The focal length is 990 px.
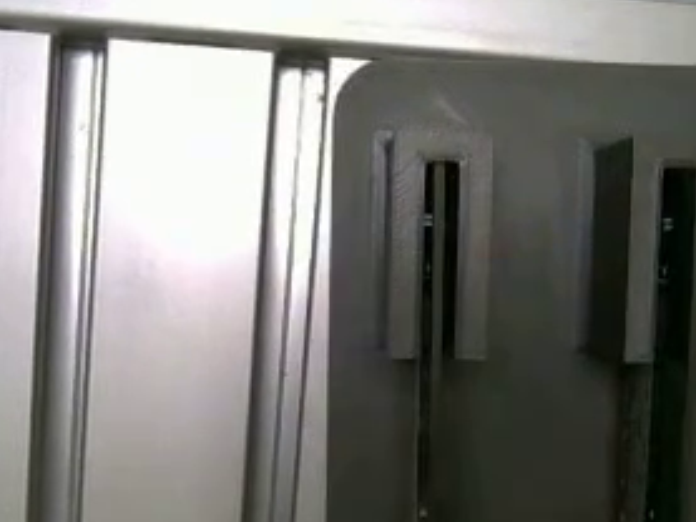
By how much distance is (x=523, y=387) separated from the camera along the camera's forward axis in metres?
0.17

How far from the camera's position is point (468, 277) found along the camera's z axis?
0.486ft

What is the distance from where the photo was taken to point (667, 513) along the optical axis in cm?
16.1

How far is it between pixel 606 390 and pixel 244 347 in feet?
0.21

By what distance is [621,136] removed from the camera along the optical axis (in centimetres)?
17.0

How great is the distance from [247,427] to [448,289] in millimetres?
53

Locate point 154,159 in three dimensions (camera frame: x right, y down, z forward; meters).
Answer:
(-0.035, -0.018, 0.182)

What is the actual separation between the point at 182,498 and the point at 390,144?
0.08 metres

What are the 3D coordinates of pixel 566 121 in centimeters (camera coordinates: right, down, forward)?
(3.7, -2.3, 17.0)

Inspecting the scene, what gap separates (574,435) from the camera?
16.9cm

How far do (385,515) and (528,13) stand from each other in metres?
0.09

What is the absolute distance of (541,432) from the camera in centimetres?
16.9

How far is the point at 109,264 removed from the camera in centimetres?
18.2

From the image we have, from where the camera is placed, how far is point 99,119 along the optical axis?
184 millimetres

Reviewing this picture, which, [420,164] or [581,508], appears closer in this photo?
[420,164]

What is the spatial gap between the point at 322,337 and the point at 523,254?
3.9 centimetres

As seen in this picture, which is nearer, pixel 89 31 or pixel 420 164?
pixel 420 164

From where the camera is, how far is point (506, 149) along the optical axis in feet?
0.56

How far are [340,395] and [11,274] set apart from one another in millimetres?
65

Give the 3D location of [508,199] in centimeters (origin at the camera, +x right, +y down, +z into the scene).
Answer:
(2.7, -1.0, 16.9)
